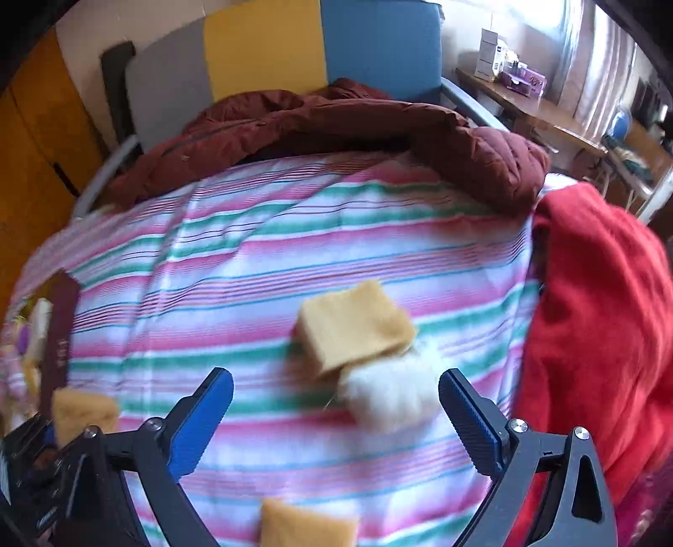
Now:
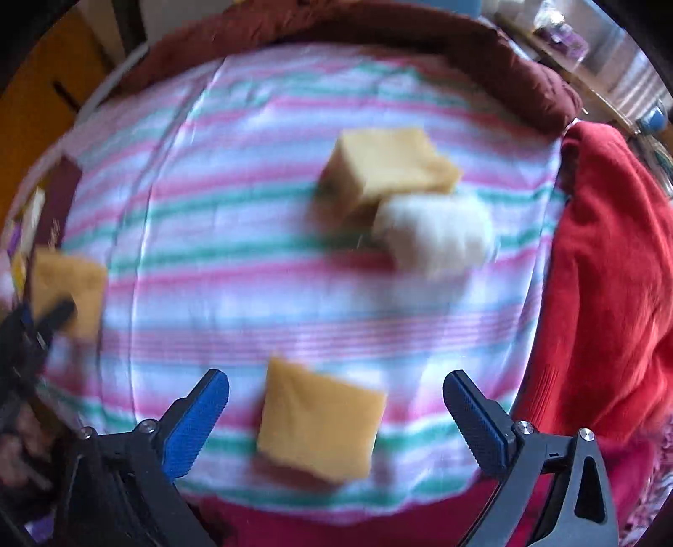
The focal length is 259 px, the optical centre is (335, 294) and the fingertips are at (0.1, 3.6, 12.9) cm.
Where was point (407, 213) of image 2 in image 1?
[362, 385]
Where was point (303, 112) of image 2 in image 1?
[273, 255]
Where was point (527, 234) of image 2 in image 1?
[493, 353]
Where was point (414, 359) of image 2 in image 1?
[382, 495]
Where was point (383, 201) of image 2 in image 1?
[343, 370]
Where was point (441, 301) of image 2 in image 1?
[405, 444]
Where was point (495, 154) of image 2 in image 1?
[461, 265]
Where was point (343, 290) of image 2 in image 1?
[318, 441]
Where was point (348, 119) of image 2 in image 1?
[314, 262]
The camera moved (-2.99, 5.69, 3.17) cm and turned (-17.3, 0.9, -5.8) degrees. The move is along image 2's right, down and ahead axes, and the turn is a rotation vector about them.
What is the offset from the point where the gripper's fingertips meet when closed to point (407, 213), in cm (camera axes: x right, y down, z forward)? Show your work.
Match in image 1: (362, 385)
Lens distortion: too large to triangulate
Depth by eye ≈ 13.9 cm
Right of the camera ≈ 4.1 cm
Down from the camera ≈ -4.7 cm
Offset = (right, down, depth) − fingertips = (4.1, -4.7, 13.9) − (0.1, 3.6, 12.9) = (4.0, -8.3, 1.0) cm
Is that point where the fingertips would close? no
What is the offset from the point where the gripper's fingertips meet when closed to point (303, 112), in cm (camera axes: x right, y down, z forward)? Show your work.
Match in image 1: (273, 255)
Lens distortion: too large to triangulate
Depth by eye ≈ 20.2 cm
Right of the camera ≈ -3.1 cm
Down from the camera ≈ -17.5 cm
Offset = (right, down, depth) − fingertips = (-3.1, -17.5, 20.2) − (0.1, 3.6, 12.9) = (-3.2, -21.1, 7.3) cm
Is that point where the fingertips would close? no
